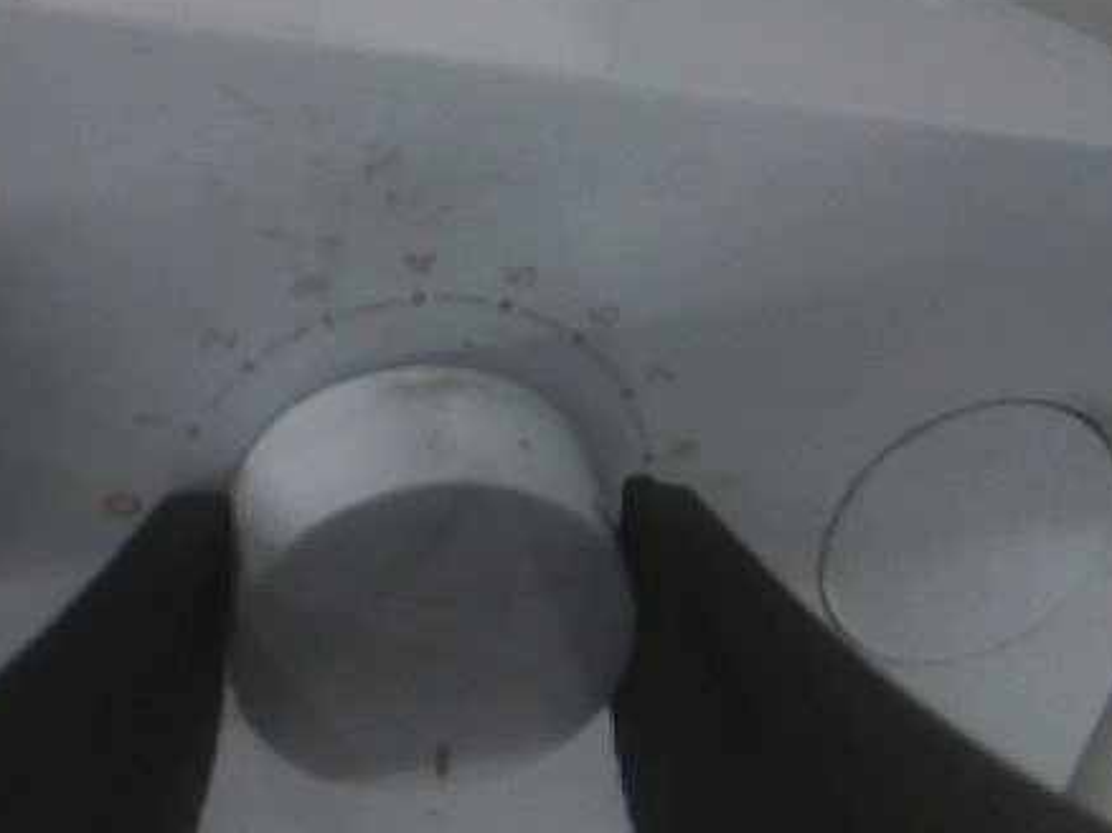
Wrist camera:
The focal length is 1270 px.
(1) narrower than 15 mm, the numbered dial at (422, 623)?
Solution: no
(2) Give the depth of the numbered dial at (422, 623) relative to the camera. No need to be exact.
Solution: It's roughly 107 mm from the lens.
